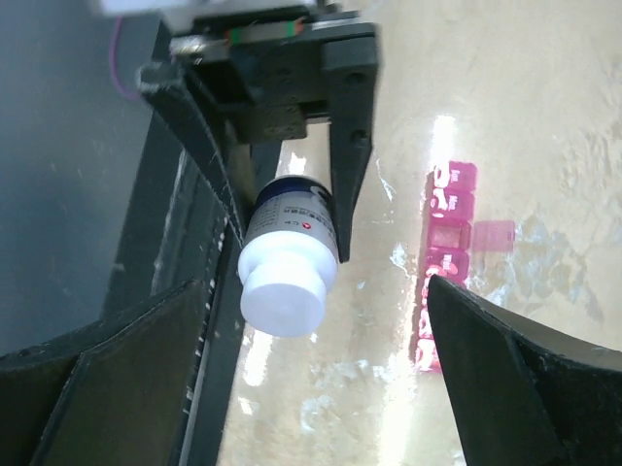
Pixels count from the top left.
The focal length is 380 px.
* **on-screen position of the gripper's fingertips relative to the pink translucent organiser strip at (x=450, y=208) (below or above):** below
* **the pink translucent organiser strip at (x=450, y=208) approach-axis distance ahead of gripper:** 17.2 centimetres
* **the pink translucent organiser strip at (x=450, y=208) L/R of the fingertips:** right
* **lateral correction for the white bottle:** 1.3 centimetres to the left
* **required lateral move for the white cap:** left
